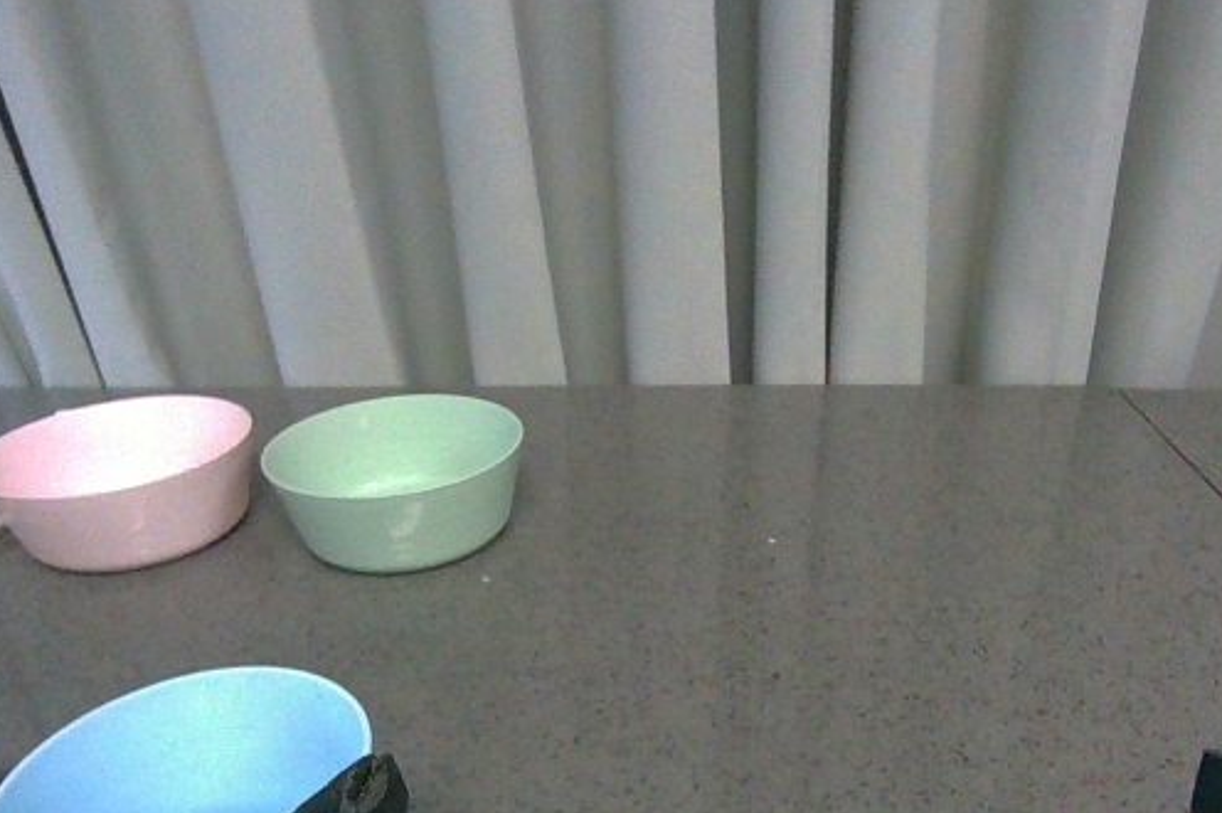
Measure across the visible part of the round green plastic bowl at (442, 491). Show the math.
Real size ≈ 9.8 cm
Edge pixels: (280, 498), (515, 469)
Size in the image = sqrt((515 - 280)^2 + (498 - 469)^2) = 237 px
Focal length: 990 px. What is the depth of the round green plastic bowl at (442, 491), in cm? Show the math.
Depth = focal length * real size / size in the image = 990 * 9.8 / 237 = 40.9 cm
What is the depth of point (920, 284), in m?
0.62
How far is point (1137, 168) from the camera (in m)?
0.58
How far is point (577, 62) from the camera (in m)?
0.57
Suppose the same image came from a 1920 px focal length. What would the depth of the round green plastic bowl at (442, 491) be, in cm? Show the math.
Depth = focal length * real size / size in the image = 1920 * 9.8 / 237 = 79.4 cm
